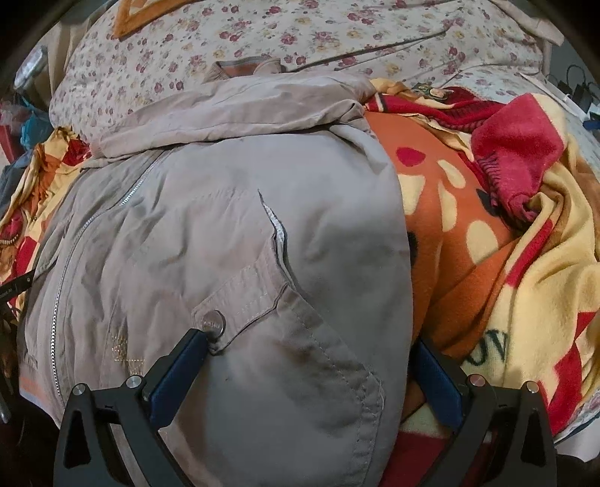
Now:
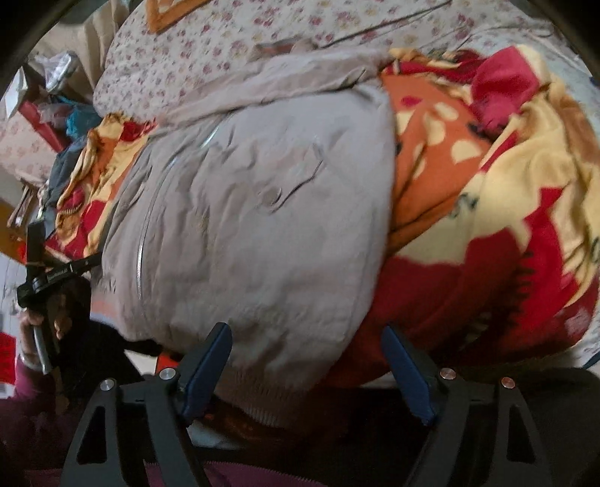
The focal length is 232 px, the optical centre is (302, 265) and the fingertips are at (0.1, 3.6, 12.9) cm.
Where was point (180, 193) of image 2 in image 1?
[88, 288]
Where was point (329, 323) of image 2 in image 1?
out of view
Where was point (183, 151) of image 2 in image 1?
[101, 207]
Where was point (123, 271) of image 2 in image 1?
[42, 367]
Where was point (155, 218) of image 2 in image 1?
[63, 317]
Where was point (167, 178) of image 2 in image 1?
[74, 254]
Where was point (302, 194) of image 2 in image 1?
[259, 343]
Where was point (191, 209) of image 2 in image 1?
[101, 320]
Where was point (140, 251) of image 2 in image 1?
[52, 357]
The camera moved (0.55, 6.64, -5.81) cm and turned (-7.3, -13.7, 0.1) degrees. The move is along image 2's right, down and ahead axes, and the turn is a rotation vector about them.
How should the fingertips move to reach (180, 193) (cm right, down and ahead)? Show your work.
Same point in image 1: (88, 288)
Lens distortion: too large to triangulate
Estimated depth ≈ 18.5 cm
Right of the camera ≈ -11.2 cm
Down from the camera ≈ -6.6 cm
From the fingertips = (right, down, depth) - fingertips = (-11.2, -6.6, 18.5) - (0.1, 3.6, 12.9) = (-11.3, -10.2, 5.6) cm
Between the fingers? no
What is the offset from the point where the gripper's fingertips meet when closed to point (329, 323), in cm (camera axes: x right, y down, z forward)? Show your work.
Same point in image 1: out of view, so can't triangulate
Estimated depth ≈ 12.4 cm
Right of the camera = (x - centre x) · depth / focal length = (329 - 302) · 12.4 / 232 = 1.4 cm
Down from the camera = (y - centre y) · depth / focal length = (323 - 265) · 12.4 / 232 = 3.1 cm
From the fingertips = (right, down, depth) - fingertips = (1.4, 3.1, 12.4) - (0.1, 3.6, 12.9) = (1.3, -0.5, -0.5) cm
Between the fingers? yes
